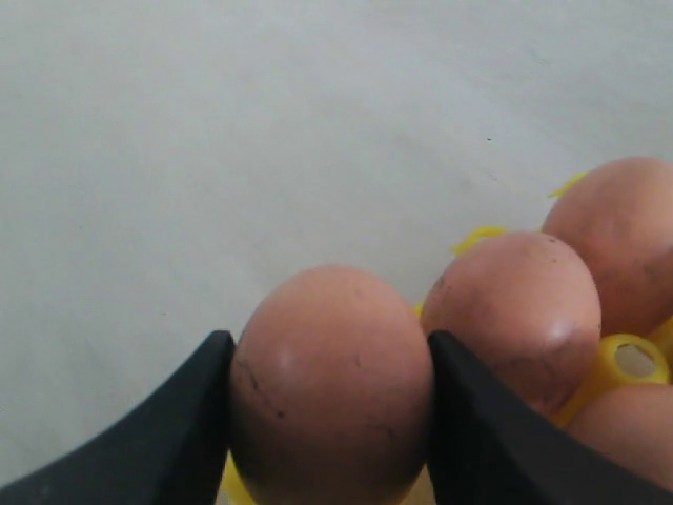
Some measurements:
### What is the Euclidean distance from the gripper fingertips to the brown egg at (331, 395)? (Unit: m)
approx 0.034 metres

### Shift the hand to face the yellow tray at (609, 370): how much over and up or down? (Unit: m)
0.065 metres right and 0.002 metres down in the tool frame.

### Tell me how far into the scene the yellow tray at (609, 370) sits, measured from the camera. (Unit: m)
It's about 0.122 metres away.

